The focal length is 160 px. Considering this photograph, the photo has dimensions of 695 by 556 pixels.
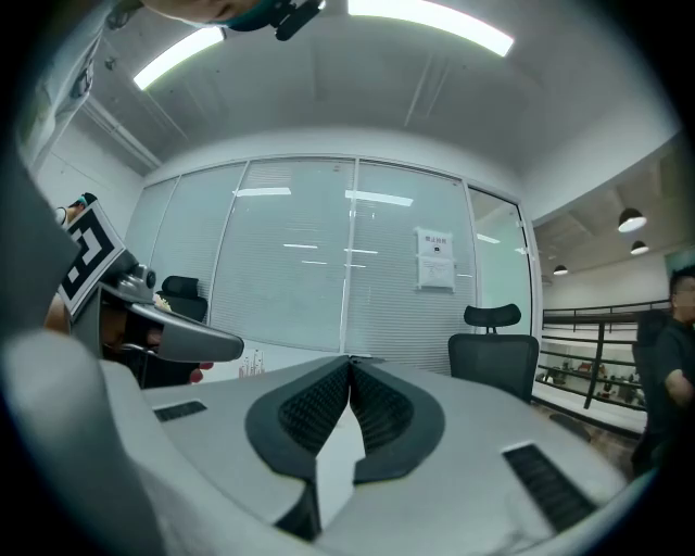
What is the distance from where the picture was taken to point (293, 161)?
136.4 cm

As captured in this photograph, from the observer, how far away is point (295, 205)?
1.28m

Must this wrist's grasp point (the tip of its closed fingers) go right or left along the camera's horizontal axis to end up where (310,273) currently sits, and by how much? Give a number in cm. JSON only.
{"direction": "left", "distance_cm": 26.8}

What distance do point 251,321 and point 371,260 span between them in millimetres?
1029

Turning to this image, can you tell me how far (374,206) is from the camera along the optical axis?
129.2 centimetres

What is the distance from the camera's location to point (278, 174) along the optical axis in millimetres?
1335

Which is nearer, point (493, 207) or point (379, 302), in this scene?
point (379, 302)

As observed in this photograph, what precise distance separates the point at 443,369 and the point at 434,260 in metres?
0.89

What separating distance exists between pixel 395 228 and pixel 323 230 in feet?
1.90

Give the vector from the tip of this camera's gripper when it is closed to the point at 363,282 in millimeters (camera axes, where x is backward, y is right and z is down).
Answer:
(-1086, 122, 6)

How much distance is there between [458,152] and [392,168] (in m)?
1.01

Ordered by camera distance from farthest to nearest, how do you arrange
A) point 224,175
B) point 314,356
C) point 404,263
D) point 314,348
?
1. point 224,175
2. point 404,263
3. point 314,348
4. point 314,356

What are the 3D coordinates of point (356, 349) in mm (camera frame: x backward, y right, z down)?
(-1113, 65, 532)

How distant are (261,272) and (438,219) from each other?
1.53 m

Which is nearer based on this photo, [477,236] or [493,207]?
[477,236]

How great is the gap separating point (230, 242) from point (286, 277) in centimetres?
61.6

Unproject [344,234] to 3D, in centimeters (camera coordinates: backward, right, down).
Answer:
(-124.1, -2.2, -31.5)

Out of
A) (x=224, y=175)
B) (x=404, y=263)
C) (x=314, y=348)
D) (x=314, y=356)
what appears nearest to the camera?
(x=314, y=356)

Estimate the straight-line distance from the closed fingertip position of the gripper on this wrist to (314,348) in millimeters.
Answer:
1117

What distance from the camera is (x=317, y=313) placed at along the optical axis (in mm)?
1138

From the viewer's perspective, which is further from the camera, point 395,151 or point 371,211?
point 395,151

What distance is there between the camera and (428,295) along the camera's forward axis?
1191 mm

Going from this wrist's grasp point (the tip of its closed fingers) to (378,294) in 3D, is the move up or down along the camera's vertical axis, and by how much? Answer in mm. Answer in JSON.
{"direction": "down", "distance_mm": 94}

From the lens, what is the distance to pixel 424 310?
117.4cm

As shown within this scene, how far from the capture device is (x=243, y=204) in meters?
1.28

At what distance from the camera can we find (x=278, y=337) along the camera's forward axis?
3.613ft

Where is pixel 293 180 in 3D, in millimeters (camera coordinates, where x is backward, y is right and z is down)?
(-1321, -484, -847)
